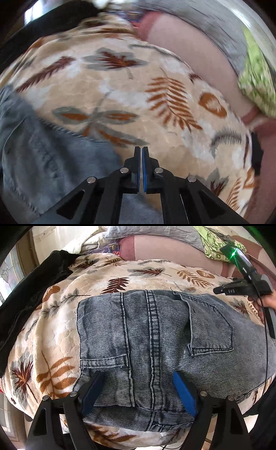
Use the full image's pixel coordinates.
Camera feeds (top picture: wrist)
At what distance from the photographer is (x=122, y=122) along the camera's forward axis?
0.586 feet

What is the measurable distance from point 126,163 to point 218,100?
41.4 centimetres

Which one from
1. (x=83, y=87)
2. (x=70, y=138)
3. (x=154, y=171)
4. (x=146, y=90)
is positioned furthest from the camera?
(x=146, y=90)

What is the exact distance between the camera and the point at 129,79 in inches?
8.85

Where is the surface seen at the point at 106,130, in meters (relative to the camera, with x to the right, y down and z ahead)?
(-0.053, 0.015, 0.165)

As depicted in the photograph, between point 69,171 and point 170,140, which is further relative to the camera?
point 170,140

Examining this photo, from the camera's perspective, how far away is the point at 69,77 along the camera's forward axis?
0.181m

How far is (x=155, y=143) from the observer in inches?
7.02

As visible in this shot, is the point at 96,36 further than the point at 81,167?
Yes

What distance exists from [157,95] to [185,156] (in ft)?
0.461

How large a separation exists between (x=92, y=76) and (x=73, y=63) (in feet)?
0.263

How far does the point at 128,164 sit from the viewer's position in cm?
8.6

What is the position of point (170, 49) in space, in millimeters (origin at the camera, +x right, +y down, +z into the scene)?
(132, -305, 367)

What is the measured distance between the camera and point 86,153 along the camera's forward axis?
0.135 metres

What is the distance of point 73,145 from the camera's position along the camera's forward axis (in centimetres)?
13.4

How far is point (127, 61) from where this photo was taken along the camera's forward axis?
0.824 ft

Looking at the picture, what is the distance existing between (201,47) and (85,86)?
0.445 meters
